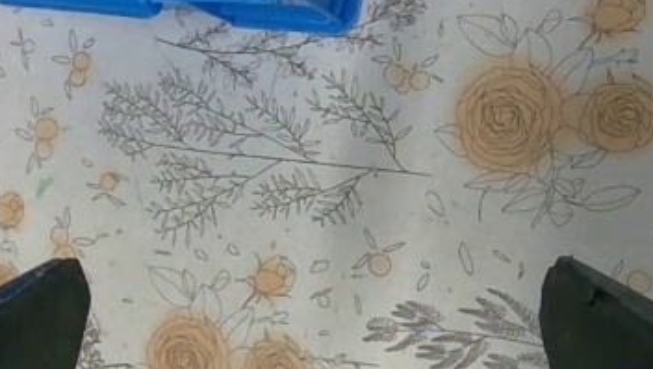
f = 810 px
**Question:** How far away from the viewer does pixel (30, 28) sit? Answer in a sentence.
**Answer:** The estimated depth of pixel (30, 28) from the camera is 38.2 cm.

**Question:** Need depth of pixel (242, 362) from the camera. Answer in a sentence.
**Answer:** From the viewpoint of this photo, pixel (242, 362) is 34.4 cm away.

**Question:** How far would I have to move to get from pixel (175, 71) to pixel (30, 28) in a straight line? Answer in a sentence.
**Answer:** Measured in 3D, the distance from pixel (175, 71) to pixel (30, 28) is 8.3 cm.

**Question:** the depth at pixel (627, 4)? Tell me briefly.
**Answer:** The depth at pixel (627, 4) is 29.9 cm.

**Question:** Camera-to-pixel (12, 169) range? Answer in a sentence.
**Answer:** From the viewpoint of this photo, pixel (12, 169) is 38.3 cm away.

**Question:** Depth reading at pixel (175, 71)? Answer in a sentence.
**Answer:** Seen from the camera, pixel (175, 71) lies at a depth of 35.7 cm.

